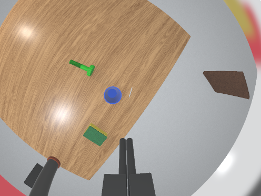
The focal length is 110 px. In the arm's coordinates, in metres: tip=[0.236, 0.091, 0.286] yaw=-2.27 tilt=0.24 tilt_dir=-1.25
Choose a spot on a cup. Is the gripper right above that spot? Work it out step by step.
Cup: pixel (112, 95)
Where the gripper would land: (113, 99)
Offset right in the image ≈ -0.001 m
Offset up in the image ≈ 0.016 m
Image right, in the arm's axes = (cos(yaw), sin(yaw)) = (cos(-2.27), sin(-2.27)) = (-0.644, -0.765)
Image up, in the arm's axes = (-sin(yaw), cos(yaw)) = (0.765, -0.644)
Move = offset right × image right + offset up × image up = -0.001 × (-0.644, -0.765) + 0.016 × (0.765, -0.644) = (0.013, -0.010) m
Target = tip + move = (0.236, 0.091) + (0.013, -0.010) = (0.249, 0.081) m
Length of the move = √(0.013² + (-0.010)²) = 0.016 m
Lined up (within 0.02 m)? 0.016 < 0.02, so yes
